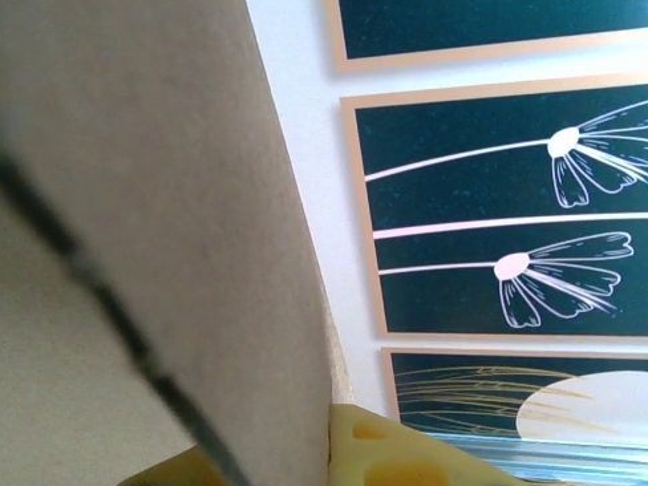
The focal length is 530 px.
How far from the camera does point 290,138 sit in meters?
0.457

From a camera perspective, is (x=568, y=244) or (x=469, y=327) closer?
(x=568, y=244)

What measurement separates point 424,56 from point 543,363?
42.1 cm

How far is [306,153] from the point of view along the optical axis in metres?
0.466

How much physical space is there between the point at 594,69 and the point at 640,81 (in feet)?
0.115

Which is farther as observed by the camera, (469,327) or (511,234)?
(469,327)

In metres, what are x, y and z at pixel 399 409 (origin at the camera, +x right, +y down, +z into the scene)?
(0.109, 0.242, 0.767)

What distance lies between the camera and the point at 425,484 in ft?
0.235

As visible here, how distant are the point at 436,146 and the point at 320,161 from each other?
0.101m

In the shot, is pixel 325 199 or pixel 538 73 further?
pixel 325 199

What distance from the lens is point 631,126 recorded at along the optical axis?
411 mm

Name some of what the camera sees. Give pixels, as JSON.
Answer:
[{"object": "paper box", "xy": [85, 185]}]

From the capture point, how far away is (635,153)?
0.427m

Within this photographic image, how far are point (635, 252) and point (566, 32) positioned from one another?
239 millimetres

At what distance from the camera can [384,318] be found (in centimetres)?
62.2

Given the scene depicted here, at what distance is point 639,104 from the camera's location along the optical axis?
39.8 cm

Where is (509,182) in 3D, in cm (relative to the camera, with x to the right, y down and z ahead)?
(16.2, -5.3, 46.4)

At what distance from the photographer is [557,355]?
62.6cm
